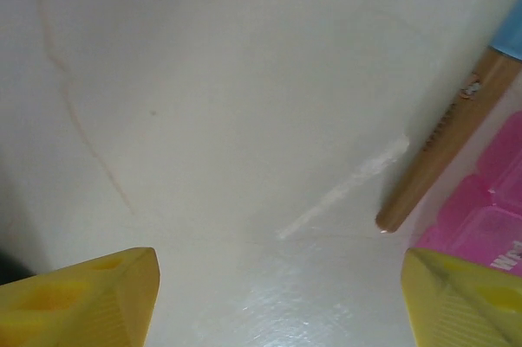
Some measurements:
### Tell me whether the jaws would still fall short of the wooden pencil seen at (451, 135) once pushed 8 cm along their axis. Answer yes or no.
No.

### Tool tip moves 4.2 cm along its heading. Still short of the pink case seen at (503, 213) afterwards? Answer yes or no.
No.

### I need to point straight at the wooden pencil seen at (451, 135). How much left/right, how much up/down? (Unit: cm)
Right: 6.0 cm, then up: 2.1 cm.

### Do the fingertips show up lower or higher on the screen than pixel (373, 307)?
Higher.

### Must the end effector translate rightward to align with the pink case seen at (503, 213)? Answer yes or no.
Yes.

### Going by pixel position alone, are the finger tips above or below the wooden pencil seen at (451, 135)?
Below.

